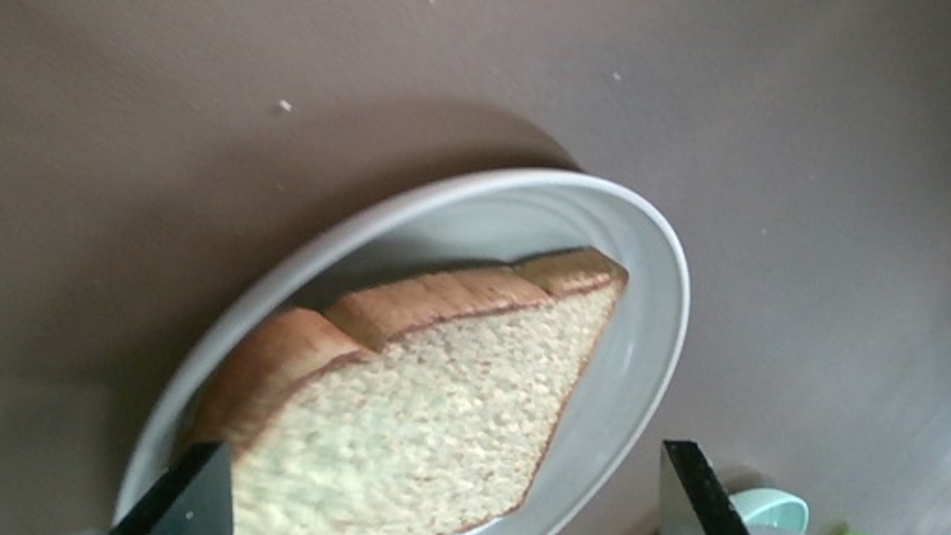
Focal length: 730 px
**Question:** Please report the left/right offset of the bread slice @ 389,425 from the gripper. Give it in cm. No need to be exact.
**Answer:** left by 2 centimeters

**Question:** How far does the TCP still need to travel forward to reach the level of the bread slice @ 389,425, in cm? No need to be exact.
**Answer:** 4 centimeters

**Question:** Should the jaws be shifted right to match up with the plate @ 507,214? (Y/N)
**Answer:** Y

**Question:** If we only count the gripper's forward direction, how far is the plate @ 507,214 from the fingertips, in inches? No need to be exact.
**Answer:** 2 inches

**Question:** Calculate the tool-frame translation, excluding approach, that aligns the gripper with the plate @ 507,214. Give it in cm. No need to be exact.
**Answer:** right by 1 centimeter / up by 5 centimeters

